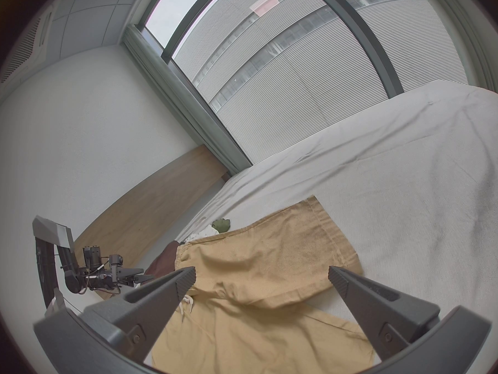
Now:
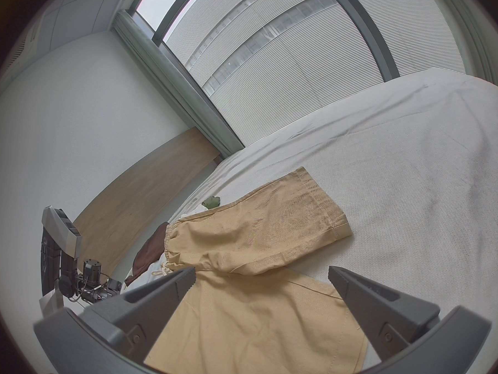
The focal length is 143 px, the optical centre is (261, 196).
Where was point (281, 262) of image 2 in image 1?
[297, 298]
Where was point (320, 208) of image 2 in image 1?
[333, 243]
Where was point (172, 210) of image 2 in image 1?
[180, 227]
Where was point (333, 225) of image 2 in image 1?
[346, 264]
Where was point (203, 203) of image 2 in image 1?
[213, 224]
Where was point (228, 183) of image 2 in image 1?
[237, 204]
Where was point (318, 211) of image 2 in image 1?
[331, 247]
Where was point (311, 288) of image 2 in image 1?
[324, 321]
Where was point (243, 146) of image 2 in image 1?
[250, 164]
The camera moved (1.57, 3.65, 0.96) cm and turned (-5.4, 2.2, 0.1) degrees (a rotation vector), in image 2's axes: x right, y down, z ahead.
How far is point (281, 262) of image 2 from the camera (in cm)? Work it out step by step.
Same point in image 1: (297, 298)
Lens distortion: too large to triangulate
Estimated depth ≈ 15.5 cm
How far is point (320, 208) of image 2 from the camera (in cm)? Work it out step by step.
Same point in image 1: (333, 243)
Lens distortion: too large to triangulate
Estimated depth ≈ 20.8 cm
